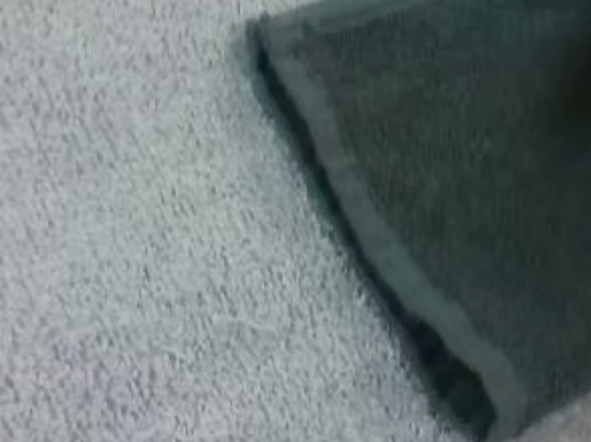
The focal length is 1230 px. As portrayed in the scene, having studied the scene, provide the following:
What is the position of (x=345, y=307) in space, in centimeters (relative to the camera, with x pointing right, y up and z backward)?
(1.4, -2.5, -35.1)

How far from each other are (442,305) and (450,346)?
13mm

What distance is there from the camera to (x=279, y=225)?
350mm

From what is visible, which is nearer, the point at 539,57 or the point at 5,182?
the point at 5,182

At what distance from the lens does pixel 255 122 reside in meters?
0.357

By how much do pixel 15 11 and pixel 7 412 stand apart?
0.106 meters

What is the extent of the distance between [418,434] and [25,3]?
15.9cm

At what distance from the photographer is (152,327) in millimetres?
324

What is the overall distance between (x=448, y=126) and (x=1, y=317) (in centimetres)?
15.3

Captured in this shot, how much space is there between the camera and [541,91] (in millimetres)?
410

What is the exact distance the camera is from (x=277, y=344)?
0.338 meters

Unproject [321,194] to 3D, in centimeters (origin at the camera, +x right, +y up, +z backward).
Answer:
(0.8, 0.8, -36.1)

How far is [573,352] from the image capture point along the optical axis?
1.251 ft

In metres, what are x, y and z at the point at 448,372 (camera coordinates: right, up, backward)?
(0.045, -0.045, -0.361)

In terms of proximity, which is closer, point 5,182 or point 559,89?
point 5,182

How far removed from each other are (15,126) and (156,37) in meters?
0.050

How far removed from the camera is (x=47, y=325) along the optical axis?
31.2 centimetres

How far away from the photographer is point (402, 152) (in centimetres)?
37.7

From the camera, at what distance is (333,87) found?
372 millimetres

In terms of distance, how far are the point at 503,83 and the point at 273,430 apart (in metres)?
0.146
